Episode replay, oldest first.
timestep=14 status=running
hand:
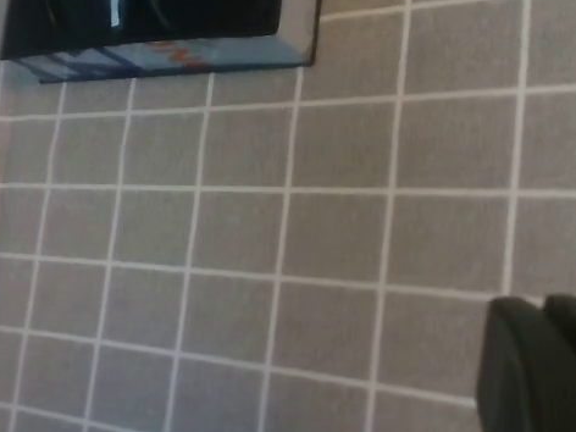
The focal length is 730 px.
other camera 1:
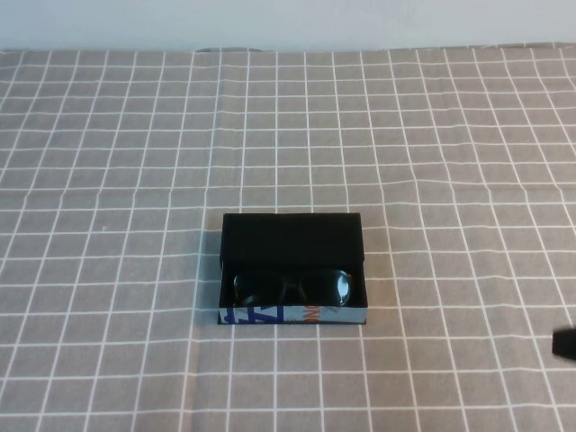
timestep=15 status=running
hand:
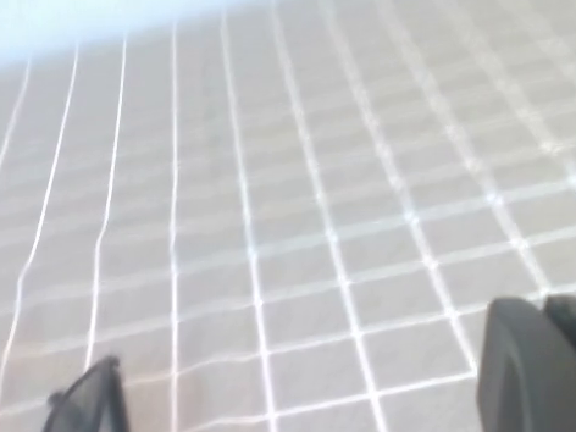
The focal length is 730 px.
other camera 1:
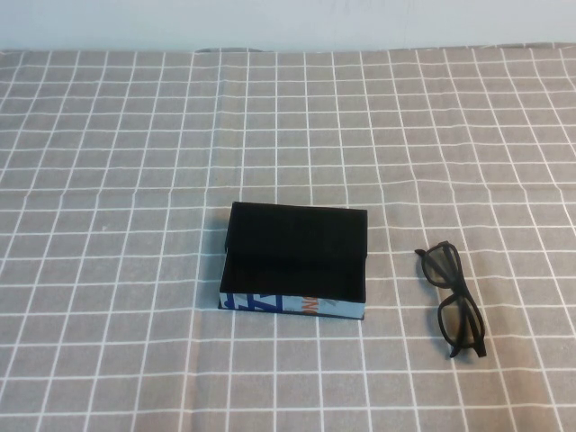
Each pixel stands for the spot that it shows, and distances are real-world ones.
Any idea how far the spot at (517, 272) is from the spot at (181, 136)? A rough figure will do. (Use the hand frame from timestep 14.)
about 17 centimetres
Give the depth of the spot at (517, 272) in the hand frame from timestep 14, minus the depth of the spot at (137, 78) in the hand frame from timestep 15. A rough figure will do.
-40 centimetres
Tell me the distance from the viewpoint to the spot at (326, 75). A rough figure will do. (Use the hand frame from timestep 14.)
about 33 centimetres
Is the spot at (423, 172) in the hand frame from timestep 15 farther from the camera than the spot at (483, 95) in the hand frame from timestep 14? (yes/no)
yes
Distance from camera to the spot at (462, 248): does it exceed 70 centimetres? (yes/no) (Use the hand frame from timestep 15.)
no
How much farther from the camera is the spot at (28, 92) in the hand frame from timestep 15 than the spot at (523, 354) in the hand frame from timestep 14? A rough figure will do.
60 centimetres
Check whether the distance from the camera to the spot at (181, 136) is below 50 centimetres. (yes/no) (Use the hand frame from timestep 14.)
yes
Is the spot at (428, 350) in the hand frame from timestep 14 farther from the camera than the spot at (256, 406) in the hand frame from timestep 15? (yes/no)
no
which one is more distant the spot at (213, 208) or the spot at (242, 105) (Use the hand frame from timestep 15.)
the spot at (242, 105)
